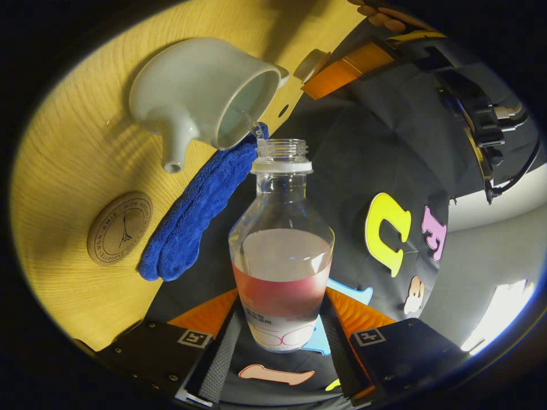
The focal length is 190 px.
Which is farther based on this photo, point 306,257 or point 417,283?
point 417,283

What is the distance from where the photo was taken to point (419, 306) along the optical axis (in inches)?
25.91

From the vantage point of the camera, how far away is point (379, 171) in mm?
663

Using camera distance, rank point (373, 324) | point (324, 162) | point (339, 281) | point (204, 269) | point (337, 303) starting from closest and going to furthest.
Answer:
point (373, 324), point (337, 303), point (204, 269), point (339, 281), point (324, 162)

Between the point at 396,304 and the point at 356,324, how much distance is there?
864mm

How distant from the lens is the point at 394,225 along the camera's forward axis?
2.176ft

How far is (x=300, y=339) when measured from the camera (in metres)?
0.106

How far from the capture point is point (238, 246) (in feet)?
0.283

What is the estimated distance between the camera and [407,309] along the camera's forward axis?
2.013ft

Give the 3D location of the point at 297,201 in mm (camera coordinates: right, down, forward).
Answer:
(12, -2, 89)

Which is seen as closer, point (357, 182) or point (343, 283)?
point (343, 283)

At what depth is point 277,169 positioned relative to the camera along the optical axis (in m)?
0.081

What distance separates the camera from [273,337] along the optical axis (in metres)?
0.099

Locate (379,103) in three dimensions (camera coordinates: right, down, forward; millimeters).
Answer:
(435, -487, 561)

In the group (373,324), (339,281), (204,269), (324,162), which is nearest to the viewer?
(373,324)

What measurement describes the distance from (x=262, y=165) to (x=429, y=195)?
40.63 inches

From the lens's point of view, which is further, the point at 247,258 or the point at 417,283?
the point at 417,283

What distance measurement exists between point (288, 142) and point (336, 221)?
55.3 centimetres

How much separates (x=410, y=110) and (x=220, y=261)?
1.016 metres

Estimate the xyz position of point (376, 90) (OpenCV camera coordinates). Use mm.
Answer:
(427, -557, 538)

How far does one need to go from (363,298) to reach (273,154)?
688 mm

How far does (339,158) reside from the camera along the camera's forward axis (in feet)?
2.116

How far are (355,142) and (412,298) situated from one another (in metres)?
0.936
